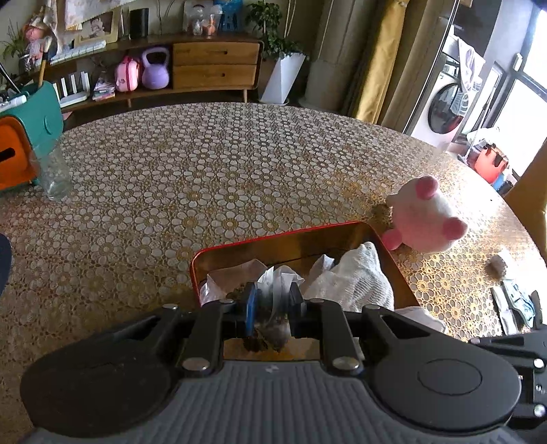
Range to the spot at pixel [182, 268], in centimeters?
25.5 cm
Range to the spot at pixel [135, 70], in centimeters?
111.4 cm
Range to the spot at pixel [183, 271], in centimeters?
25.3 cm
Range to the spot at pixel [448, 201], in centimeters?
27.4 cm
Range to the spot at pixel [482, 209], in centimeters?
45.1 cm
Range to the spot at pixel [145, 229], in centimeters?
27.7 cm
